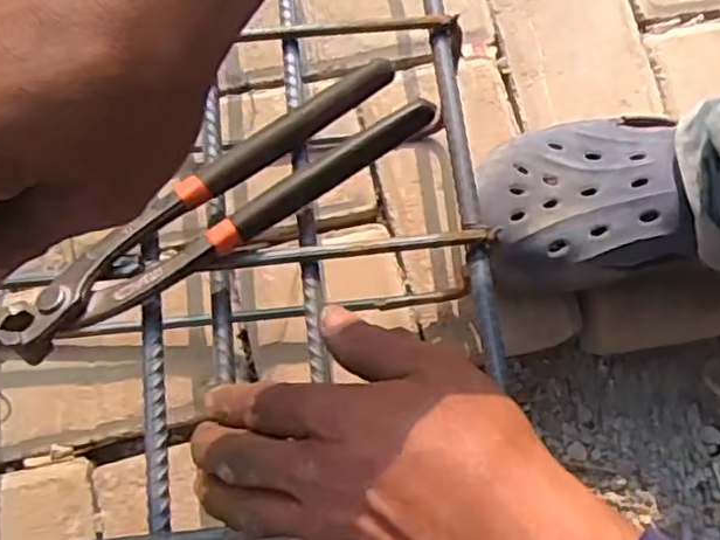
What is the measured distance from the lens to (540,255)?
1.504 feet

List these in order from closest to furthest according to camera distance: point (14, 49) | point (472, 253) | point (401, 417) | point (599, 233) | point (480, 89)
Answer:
point (14, 49) → point (401, 417) → point (472, 253) → point (599, 233) → point (480, 89)

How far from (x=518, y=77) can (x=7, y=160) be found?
1.385 feet

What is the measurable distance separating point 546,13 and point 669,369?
27.3cm

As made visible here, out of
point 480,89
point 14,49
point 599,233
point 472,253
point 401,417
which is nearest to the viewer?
point 14,49

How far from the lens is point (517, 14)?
0.560 m

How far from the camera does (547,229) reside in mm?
453

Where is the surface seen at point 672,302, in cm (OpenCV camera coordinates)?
(21.2, 2.2, 51.5)

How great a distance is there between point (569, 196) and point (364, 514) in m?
0.263

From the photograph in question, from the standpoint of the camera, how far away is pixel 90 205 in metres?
0.219

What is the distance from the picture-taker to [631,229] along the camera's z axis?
0.450 m

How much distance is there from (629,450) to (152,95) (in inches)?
17.30

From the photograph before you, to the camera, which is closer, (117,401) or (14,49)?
(14,49)

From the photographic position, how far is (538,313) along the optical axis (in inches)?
19.77

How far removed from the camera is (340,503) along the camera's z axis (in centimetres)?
27.9

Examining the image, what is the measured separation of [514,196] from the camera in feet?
1.503

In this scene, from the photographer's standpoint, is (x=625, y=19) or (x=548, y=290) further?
(x=625, y=19)

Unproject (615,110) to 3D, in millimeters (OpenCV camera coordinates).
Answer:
(183, -114, 544)

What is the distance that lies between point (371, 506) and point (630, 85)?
0.396 meters

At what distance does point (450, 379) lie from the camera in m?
0.291

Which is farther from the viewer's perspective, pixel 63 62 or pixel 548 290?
pixel 548 290

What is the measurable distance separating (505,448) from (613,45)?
1.271ft

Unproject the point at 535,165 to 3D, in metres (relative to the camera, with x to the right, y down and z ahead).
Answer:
(0.109, -0.065, 0.471)
